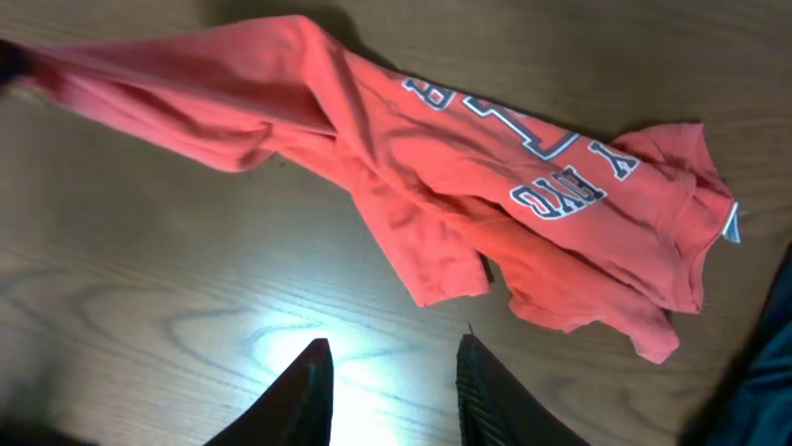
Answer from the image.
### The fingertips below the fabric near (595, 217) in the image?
yes

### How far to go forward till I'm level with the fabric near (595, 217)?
0.258 m

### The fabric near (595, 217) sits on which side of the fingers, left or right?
right

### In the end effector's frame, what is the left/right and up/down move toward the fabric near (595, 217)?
0.181 m right, 0.075 m down

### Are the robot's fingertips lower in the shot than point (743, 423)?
no

